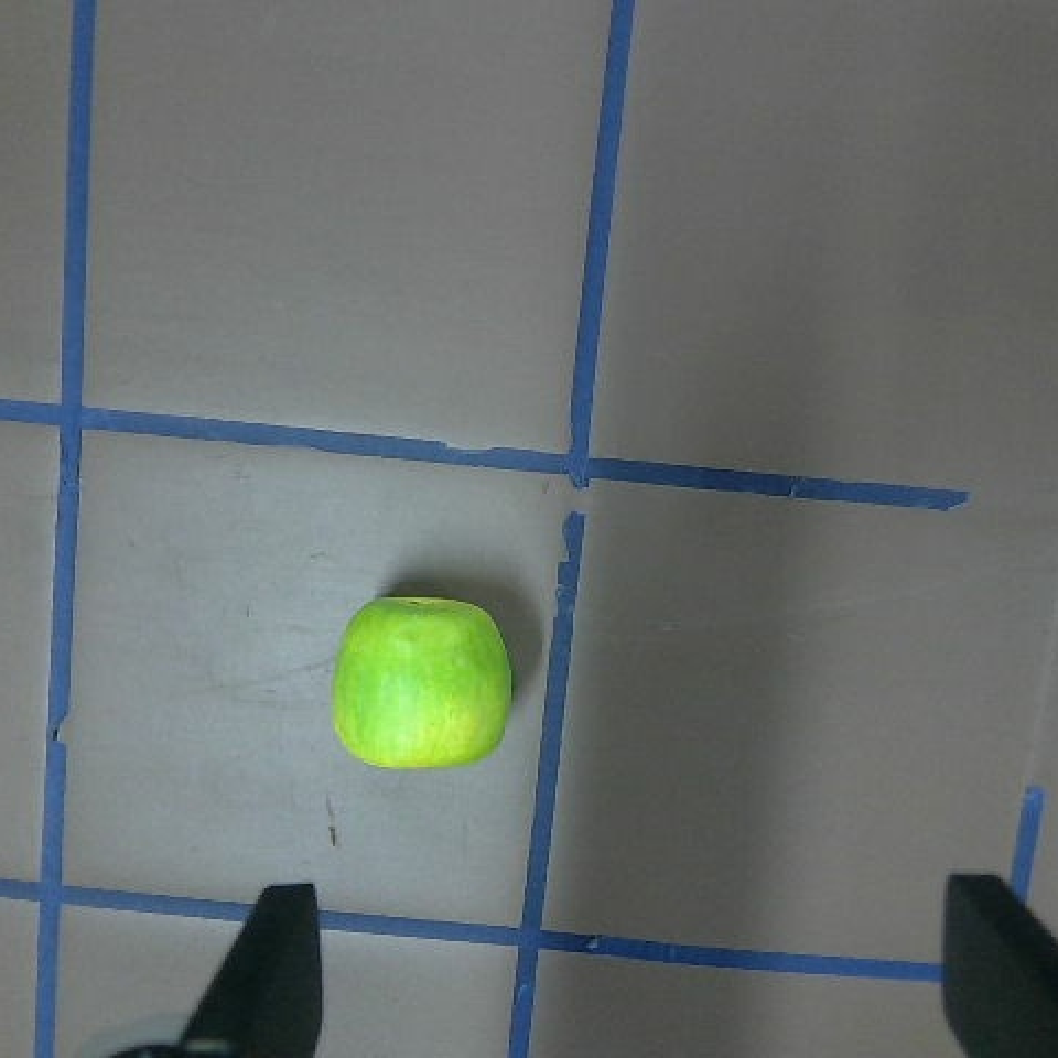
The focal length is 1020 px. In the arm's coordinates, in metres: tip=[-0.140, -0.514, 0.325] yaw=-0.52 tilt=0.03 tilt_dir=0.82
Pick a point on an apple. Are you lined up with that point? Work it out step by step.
Apple: pixel (424, 666)
Where the gripper would land: (572, 594)
Offset right in the picture ≈ -0.065 m
Offset up in the picture ≈ -0.020 m
Picture right, in the arm's axes = (cos(yaw), sin(yaw)) = (cos(-0.52), sin(-0.52)) = (0.868, -0.497)
Picture up, in the arm's axes = (-sin(yaw), cos(yaw)) = (0.497, 0.868)
Move = offset right × picture right + offset up × picture up = -0.065 × (0.868, -0.497) + (-0.020) × (0.497, 0.868) = (-0.066, 0.015) m
Target = tip + move = (-0.140, -0.514) + (-0.066, 0.015) = (-0.206, -0.499) m
Length of the move = √((-0.066)² + 0.015²) = 0.068 m
Lined up (within 0.02 m)? 0.068 ≥ 0.02, so no
